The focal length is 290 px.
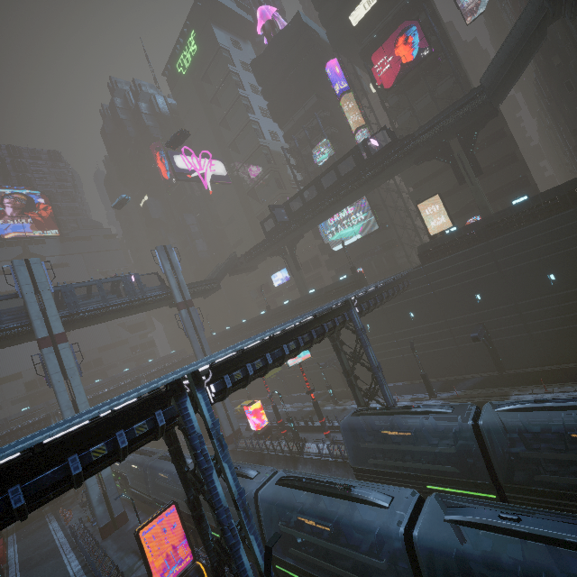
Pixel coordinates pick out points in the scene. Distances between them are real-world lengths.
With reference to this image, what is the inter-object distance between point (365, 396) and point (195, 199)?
2894 inches

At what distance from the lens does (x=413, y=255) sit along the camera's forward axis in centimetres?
4728

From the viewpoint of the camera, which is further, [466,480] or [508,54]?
[508,54]

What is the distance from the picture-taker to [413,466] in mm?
15867

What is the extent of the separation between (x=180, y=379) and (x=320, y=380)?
34036 mm

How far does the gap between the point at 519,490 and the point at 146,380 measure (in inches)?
2311

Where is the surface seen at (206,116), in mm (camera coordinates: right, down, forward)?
(-19980, -41597, 69875)

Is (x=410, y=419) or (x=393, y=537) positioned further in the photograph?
(x=410, y=419)

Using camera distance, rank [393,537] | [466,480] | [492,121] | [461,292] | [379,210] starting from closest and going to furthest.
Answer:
[393,537] → [466,480] → [461,292] → [492,121] → [379,210]

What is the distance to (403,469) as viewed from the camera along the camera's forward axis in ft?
54.6

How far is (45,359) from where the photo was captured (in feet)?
88.5

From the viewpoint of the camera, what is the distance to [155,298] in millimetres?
37000

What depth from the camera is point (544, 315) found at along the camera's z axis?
24.5 meters

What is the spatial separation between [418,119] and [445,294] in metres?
22.6

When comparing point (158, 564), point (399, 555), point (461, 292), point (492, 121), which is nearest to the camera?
point (399, 555)

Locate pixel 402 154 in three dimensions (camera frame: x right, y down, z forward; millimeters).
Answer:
(11872, -13936, 30031)

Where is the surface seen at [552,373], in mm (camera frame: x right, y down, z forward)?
(21680, 7004, 23719)

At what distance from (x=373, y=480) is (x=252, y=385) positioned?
127 ft

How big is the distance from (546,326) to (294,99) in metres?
47.1

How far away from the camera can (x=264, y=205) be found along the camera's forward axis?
63406mm

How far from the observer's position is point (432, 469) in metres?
15.2

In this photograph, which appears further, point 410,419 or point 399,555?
point 410,419

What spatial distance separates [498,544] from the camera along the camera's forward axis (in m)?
13.7
